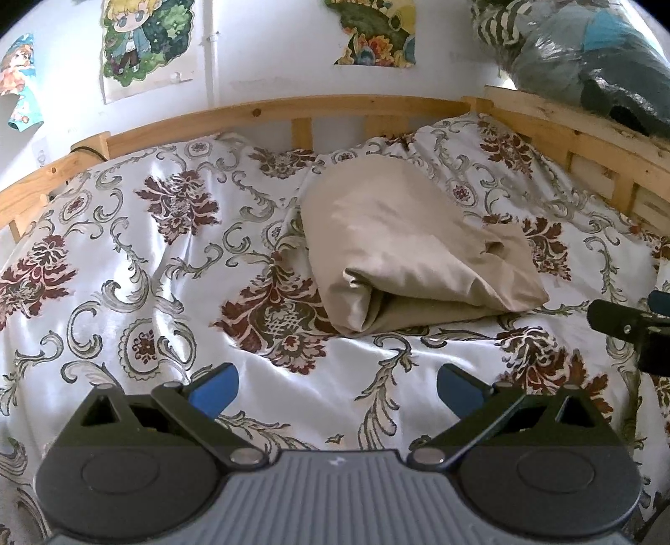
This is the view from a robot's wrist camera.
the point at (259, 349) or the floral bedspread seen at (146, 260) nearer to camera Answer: the point at (259, 349)
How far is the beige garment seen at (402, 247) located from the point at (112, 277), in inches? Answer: about 13.2 in
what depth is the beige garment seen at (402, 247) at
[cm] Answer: about 28.5 cm
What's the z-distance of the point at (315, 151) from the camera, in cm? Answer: about 71.7 cm
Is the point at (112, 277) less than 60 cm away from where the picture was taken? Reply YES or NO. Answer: YES
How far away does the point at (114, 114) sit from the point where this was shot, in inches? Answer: about 21.0 in
